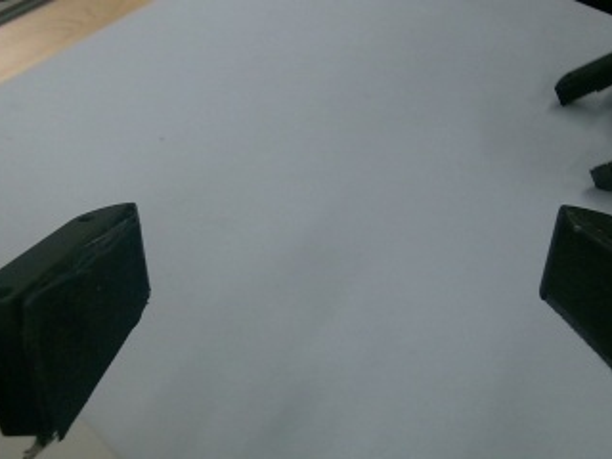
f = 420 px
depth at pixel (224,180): 25.7 cm
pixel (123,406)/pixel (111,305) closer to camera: pixel (111,305)
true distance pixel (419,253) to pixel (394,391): 7.8 cm
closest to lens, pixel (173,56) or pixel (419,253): pixel (419,253)
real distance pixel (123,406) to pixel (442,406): 14.9 cm
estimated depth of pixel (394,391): 19.7 cm
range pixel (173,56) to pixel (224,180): 13.2 cm
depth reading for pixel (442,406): 19.3 cm
